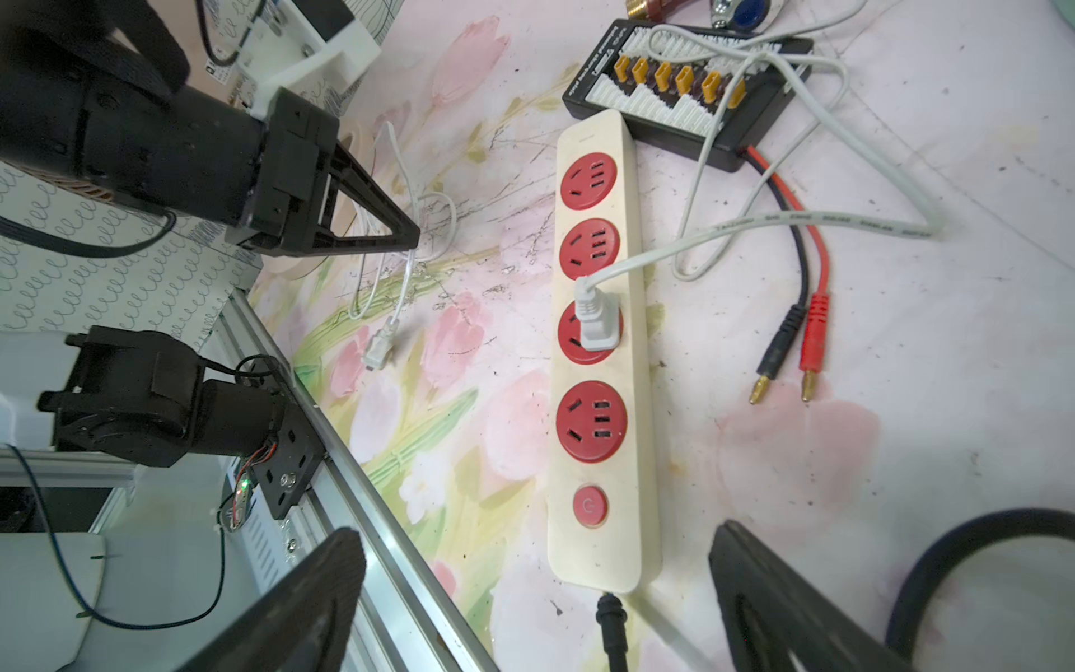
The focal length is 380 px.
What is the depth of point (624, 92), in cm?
25.7
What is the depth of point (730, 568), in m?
0.09
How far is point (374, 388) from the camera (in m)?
0.33
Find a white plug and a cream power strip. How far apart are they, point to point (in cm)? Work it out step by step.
White plug: pixel (597, 320), depth ≈ 18.0 cm
Cream power strip: pixel (634, 373), depth ≈ 18.3 cm
Gap across the image ≈ 3.0 cm
Depth gap = 18.3 − 18.0 = 0.3 cm
Total distance = √(gap across the image² + depth gap²) = √(3.0² + 0.3²) = 3.0 cm
